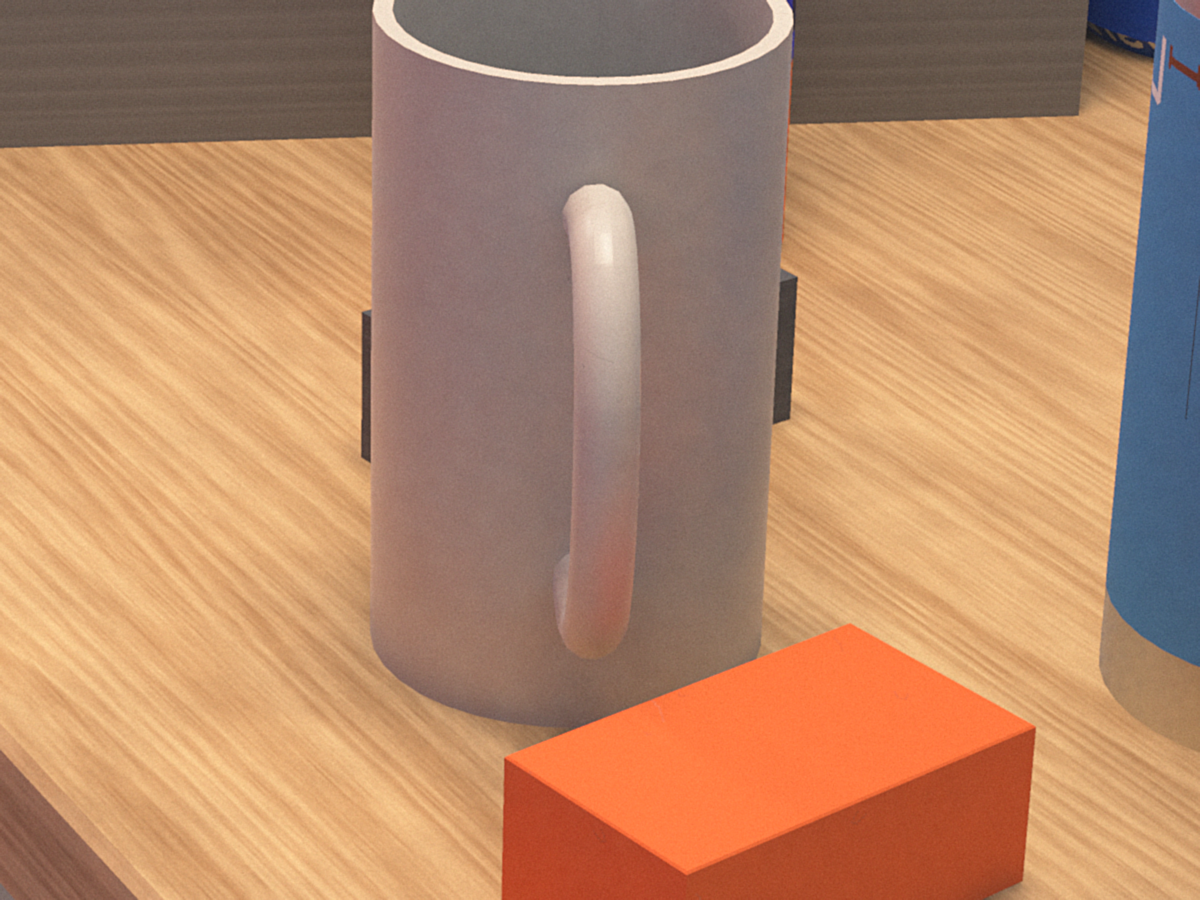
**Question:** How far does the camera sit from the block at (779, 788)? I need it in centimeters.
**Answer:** about 57.7 centimeters

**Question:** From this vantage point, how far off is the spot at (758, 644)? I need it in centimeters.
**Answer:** about 66.9 centimeters

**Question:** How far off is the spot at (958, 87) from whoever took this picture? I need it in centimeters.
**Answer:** about 89.2 centimeters

